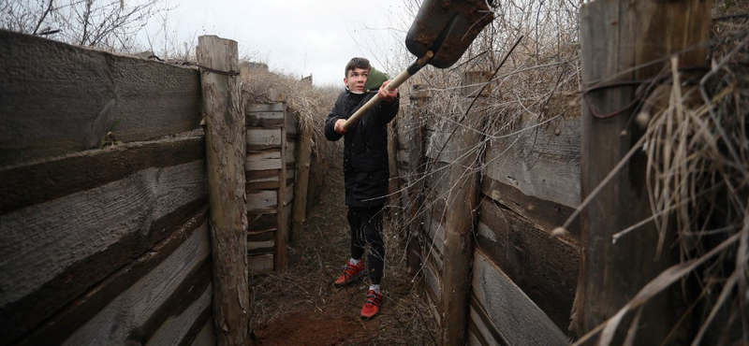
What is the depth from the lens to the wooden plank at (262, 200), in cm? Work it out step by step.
Opposite edges: (246, 201), (277, 198)
Physical size across the line of sight ≈ 35.1 cm
Apparent size = √((277 - 246)² + (201 - 198)²) = 31 px
Focal length ≈ 380 px
Distance from the camera = focal length × physical size / apparent size = 380 × 35.1 / 31 = 430.3 cm
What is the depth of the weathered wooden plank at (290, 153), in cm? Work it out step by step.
Opposite edges: (291, 140), (291, 164)
Physical size across the line of sight ≈ 32.9 cm
Apparent size = 164 - 140 = 24 px
Distance from the camera = focal length × physical size / apparent size = 380 × 32.9 / 24 = 520.9 cm
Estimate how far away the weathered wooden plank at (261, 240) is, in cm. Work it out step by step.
Opposite edges: (247, 242), (275, 242)
Physical size across the line of sight ≈ 33.0 cm
Apparent size = 275 - 247 = 28 px
Distance from the camera = focal length × physical size / apparent size = 380 × 33.0 / 28 = 447.9 cm
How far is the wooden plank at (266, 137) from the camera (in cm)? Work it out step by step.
Opposite edges: (246, 139), (281, 139)
Physical size across the line of sight ≈ 39.5 cm
Apparent size = 281 - 246 = 35 px
Distance from the camera = focal length × physical size / apparent size = 380 × 39.5 / 35 = 428.9 cm
